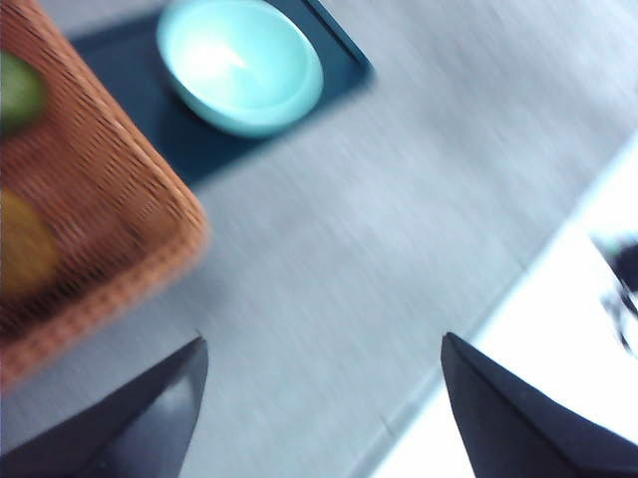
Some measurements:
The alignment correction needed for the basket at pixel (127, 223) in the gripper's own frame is 5.7 in to the left and 1.3 in down.
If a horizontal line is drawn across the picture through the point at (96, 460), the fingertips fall above it.
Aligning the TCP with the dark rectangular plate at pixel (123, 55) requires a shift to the left.
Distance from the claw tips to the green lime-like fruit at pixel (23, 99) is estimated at 11.2 in.
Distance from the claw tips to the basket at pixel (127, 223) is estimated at 9.9 in.
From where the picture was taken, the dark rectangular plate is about 15.1 in away.
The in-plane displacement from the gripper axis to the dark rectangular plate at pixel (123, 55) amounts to 6.8 in to the left and 3.3 in up.
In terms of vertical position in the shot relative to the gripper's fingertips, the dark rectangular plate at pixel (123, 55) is further up.
